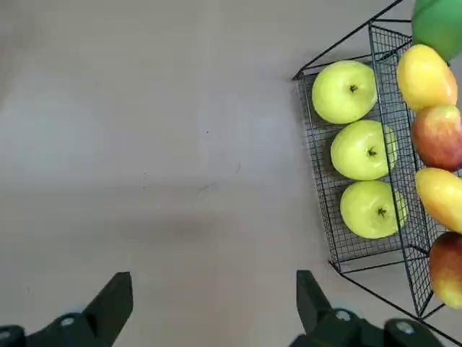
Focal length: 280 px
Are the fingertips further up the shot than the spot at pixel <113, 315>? Yes.
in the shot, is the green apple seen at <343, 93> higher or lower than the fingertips Higher.
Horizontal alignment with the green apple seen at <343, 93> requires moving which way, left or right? Right.
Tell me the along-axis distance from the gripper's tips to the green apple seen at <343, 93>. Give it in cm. 33.1 cm.
